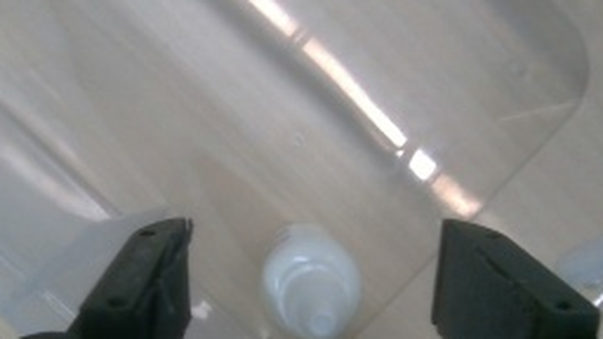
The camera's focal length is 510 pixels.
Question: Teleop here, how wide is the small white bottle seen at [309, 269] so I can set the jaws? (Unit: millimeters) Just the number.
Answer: 41

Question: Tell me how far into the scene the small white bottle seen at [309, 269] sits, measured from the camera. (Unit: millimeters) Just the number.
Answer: 208

